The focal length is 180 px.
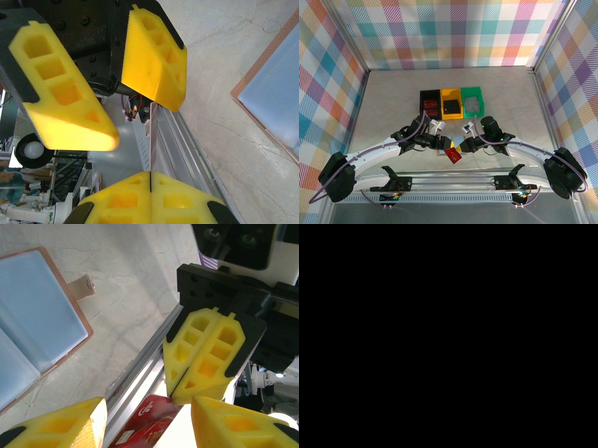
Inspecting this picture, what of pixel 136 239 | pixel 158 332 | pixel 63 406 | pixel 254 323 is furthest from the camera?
pixel 158 332

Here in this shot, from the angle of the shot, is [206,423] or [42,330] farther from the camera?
[42,330]

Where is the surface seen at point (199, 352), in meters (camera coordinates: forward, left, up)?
(0.115, -0.033, -0.010)

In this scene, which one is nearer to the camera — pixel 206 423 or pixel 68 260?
pixel 206 423

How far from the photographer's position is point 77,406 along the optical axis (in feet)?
0.26

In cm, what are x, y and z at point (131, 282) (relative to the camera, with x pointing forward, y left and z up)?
(29.3, 2.5, 8.6)

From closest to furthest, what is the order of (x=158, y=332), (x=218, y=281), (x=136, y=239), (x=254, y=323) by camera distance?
(x=254, y=323) → (x=218, y=281) → (x=136, y=239) → (x=158, y=332)

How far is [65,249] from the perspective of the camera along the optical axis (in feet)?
0.66

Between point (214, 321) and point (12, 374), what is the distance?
15.8 centimetres

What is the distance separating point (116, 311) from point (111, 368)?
81 mm

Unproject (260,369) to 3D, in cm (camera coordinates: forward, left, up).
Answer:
(121.8, -76.1, -22.3)

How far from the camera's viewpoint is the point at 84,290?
0.635 ft

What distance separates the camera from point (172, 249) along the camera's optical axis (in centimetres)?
42.0

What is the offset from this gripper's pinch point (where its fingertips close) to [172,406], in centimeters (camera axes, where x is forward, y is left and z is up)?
(2.9, -1.6, -1.2)

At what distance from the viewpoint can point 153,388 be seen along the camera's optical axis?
33.2cm

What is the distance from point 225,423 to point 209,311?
0.07m

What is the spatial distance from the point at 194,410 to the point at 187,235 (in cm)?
51.8

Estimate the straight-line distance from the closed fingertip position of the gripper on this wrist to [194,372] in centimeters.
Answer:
3.7

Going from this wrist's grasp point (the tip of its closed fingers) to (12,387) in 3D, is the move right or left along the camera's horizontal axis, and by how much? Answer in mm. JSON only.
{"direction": "left", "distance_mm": 108}

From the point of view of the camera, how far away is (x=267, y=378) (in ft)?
3.93

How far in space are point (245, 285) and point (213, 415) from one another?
9.4 cm

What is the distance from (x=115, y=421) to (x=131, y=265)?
0.24 meters

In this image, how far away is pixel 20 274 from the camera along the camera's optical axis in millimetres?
155

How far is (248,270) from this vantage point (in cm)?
12.6

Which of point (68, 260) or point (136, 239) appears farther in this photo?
point (136, 239)

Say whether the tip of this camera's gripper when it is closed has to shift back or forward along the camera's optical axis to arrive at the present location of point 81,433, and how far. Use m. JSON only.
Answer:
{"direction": "back", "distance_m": 0.032}

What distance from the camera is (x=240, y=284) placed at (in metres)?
0.12
